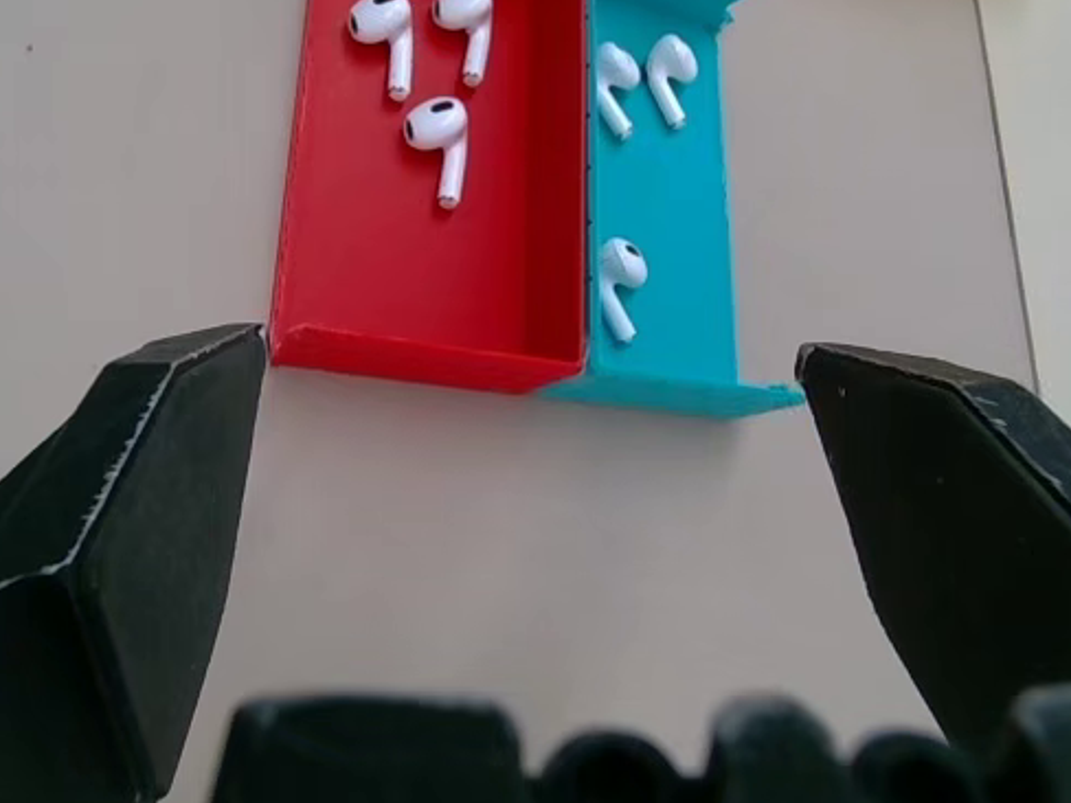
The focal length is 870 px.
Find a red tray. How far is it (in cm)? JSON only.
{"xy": [393, 286], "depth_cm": 23.3}
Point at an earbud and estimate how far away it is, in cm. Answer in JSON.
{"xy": [380, 18], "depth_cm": 24.4}
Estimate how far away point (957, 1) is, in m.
0.39
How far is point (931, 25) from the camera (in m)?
0.38
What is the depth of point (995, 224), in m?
0.35
